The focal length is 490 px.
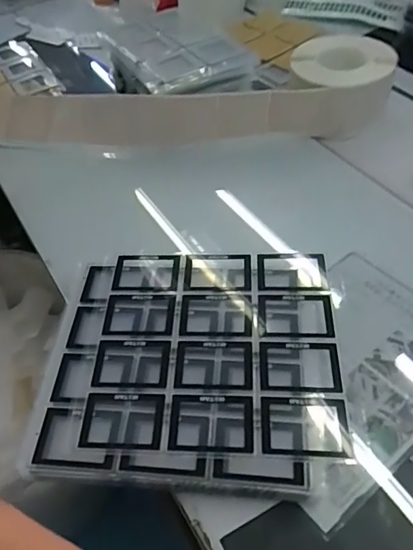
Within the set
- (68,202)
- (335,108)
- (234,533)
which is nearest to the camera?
(234,533)

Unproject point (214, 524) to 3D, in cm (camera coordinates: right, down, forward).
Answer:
(0.8, 24.4, 47.8)

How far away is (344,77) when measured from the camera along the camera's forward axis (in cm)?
82.6

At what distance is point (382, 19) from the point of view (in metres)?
1.089

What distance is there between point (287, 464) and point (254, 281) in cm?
22.7

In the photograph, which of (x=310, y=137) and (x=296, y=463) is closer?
(x=296, y=463)

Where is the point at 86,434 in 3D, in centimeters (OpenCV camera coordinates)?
(-12.5, 16.7, 50.5)

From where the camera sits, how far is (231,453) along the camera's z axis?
19.02 inches

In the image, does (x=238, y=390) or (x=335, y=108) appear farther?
(x=335, y=108)

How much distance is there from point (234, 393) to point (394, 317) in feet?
0.779

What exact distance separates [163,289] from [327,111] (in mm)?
441

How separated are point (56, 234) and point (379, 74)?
68.8 centimetres

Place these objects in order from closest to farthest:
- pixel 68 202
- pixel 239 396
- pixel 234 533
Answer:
pixel 234 533 → pixel 239 396 → pixel 68 202

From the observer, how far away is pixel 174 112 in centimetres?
84.5

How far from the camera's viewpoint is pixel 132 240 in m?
1.066

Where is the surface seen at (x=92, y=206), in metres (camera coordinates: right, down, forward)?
(-0.233, -0.139, 0.997)

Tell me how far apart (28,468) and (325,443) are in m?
0.300

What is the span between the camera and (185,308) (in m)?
0.603

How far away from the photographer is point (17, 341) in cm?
102.3

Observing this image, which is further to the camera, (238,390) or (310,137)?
(310,137)

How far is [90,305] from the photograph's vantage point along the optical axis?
2.023 feet

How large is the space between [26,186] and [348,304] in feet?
2.166

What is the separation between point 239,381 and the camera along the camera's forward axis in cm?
53.2
